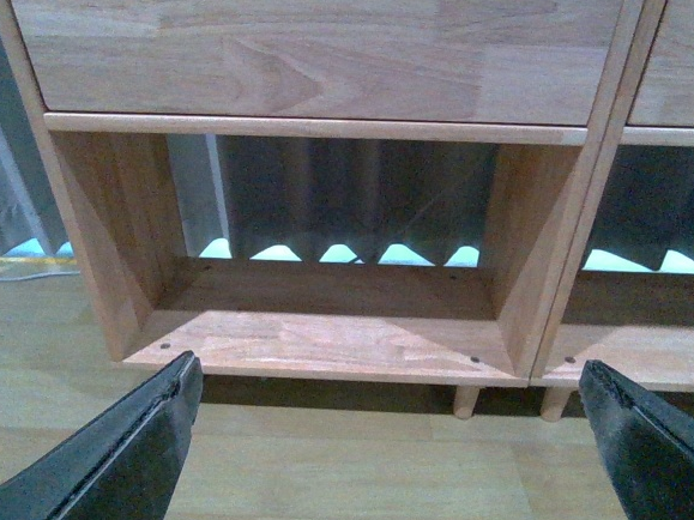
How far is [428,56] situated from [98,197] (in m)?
0.414

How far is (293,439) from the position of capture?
28.07 inches

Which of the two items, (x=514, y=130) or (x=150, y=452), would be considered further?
(x=514, y=130)

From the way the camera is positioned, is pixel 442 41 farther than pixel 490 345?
No

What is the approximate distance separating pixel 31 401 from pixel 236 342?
1.176ft

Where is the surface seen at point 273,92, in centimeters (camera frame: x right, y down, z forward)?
(-6.8, -15.5, 44.7)

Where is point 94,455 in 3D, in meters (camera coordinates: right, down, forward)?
(-0.037, 0.029, 0.069)

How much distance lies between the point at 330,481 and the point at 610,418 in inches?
24.78

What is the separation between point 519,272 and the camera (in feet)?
2.107

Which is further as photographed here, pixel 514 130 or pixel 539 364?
pixel 539 364

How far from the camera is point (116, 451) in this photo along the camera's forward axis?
0.071 m

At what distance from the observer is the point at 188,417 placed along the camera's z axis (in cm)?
9.5

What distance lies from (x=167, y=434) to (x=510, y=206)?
648mm

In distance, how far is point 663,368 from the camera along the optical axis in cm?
65.6

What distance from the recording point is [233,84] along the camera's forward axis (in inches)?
17.53

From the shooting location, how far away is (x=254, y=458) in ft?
2.238

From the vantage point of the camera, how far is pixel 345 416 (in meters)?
0.749
